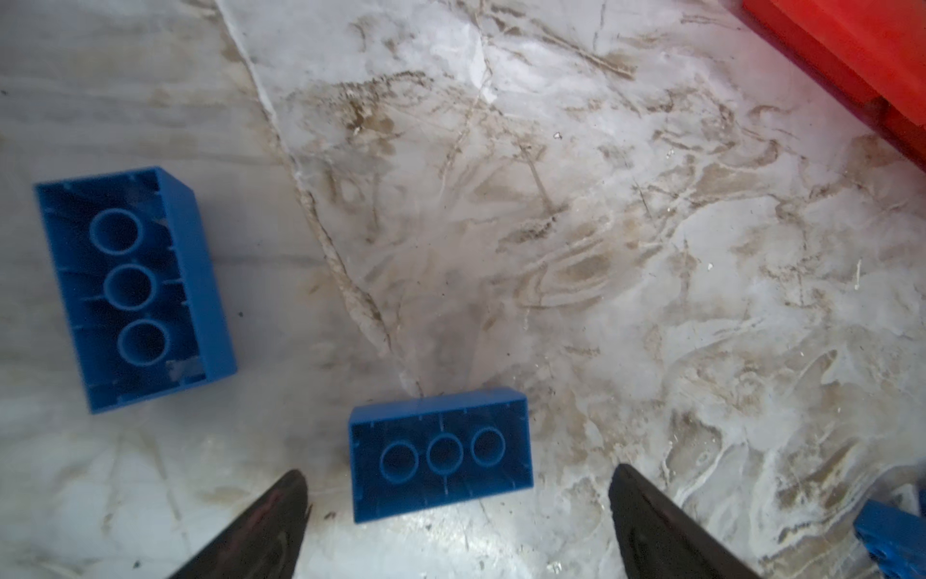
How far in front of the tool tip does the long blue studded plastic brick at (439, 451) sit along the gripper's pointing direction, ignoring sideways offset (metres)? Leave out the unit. 0.021
